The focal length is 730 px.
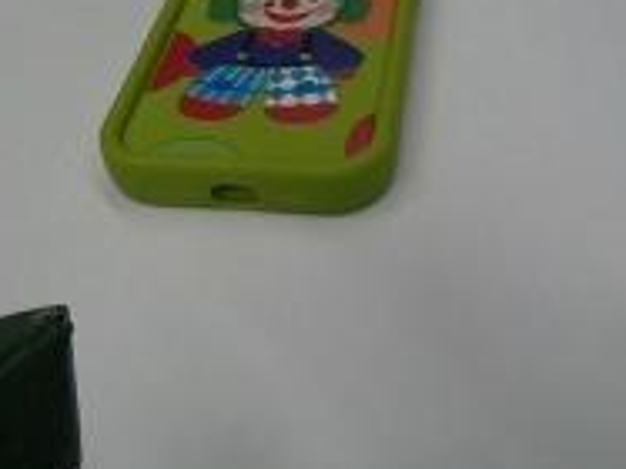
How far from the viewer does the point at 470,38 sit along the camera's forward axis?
0.722 ft

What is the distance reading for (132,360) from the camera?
0.529ft

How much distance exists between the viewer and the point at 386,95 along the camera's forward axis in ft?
0.621

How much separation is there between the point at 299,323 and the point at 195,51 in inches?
3.61

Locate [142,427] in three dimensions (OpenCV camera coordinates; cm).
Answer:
(-3.5, 4.0, 15.0)

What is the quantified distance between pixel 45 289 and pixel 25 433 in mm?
106

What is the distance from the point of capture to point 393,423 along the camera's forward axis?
144 mm

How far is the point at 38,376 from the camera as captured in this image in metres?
0.080

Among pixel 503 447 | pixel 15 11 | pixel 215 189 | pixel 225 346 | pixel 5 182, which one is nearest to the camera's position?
pixel 503 447

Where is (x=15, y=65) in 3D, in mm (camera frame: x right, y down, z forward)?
(-93, -53, 237)

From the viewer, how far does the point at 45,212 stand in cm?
19.4

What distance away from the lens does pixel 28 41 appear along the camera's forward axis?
244 millimetres

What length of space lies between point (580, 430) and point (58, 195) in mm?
141

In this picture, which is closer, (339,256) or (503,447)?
(503,447)

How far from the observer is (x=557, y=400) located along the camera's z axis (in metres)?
0.142

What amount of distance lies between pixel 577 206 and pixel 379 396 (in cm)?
6.9

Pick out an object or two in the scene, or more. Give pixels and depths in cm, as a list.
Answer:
- green phone case (269, 51): 20.7 cm

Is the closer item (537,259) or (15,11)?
(537,259)
